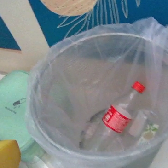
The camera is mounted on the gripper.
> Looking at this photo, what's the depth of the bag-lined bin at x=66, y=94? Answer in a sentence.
The depth is 396 mm.
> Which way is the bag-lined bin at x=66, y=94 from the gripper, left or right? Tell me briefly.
My answer: left.
